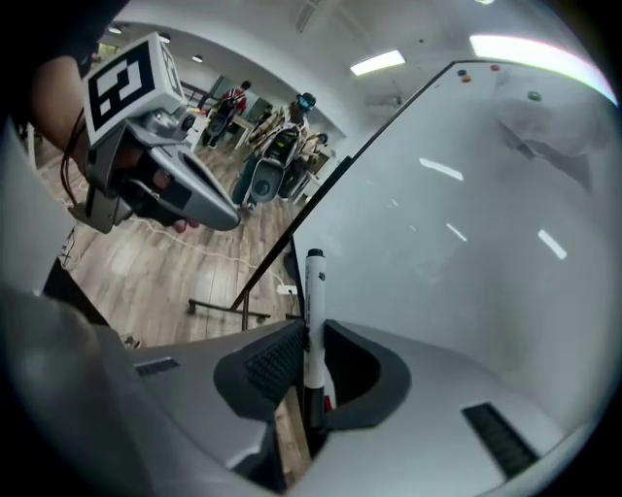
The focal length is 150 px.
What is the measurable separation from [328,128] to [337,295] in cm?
443.6

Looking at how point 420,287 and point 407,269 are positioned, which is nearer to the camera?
point 420,287

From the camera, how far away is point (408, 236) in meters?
0.20

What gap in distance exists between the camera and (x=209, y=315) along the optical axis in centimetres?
81.2

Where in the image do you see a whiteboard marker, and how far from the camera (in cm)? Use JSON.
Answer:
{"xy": [313, 312], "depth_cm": 10.8}

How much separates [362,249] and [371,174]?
186 mm

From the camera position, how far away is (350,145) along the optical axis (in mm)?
3362

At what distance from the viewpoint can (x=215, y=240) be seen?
125.7 centimetres

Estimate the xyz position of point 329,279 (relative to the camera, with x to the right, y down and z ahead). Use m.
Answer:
(0.033, 0.062, 0.295)

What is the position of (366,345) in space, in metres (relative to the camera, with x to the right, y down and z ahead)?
(0.031, 0.057, 0.074)

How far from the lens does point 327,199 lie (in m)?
0.42

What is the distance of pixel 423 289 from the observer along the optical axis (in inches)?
6.17

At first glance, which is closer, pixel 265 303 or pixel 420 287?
pixel 420 287

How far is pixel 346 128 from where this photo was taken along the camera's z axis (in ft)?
10.17

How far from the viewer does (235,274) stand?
3.904 feet

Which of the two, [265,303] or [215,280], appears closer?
[215,280]

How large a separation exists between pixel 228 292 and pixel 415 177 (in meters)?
1.27

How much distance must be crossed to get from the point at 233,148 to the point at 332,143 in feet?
9.44
